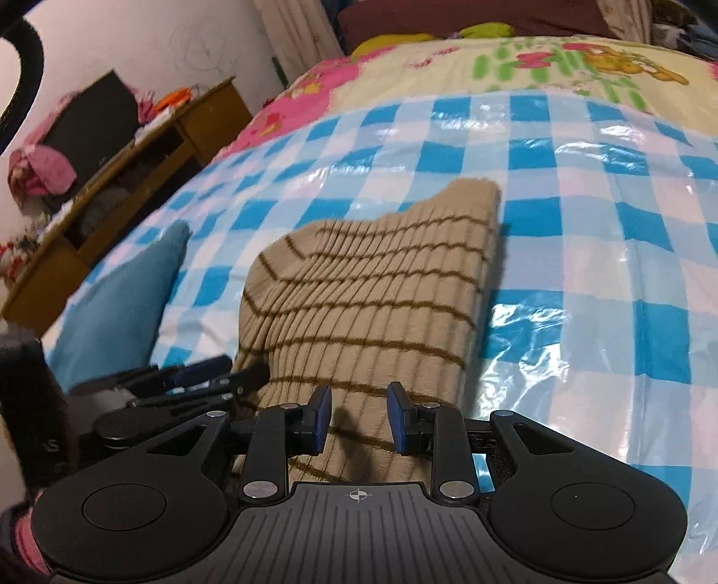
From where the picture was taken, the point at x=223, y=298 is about 13 inches away.
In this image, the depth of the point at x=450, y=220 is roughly 9 inches.
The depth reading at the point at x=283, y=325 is 9 inches.
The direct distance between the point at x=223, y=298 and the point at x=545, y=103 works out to 18 inches.
